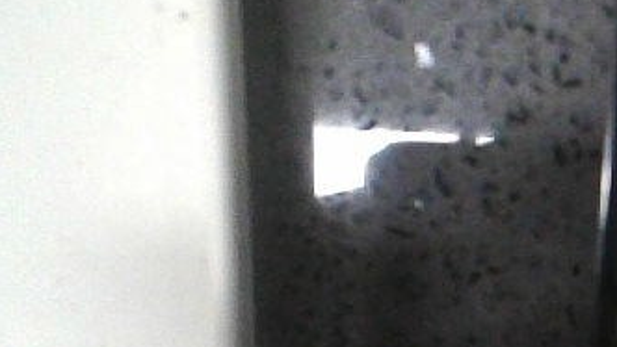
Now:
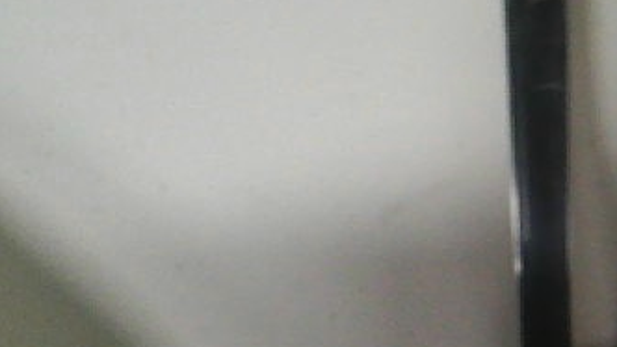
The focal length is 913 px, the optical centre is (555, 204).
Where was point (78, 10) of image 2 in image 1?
out of view
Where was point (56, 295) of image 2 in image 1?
out of view
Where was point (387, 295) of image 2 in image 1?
out of view
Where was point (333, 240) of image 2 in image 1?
out of view
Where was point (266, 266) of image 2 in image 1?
out of view
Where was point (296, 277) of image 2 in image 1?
out of view
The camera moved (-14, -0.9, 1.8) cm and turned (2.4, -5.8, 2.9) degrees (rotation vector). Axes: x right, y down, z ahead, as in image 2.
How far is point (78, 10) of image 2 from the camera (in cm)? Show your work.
Match in image 1: out of view, so can't triangulate
Estimated depth ≈ 12.1 cm
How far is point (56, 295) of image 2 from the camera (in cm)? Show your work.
Match in image 1: out of view, so can't triangulate
Estimated depth ≈ 13.0 cm
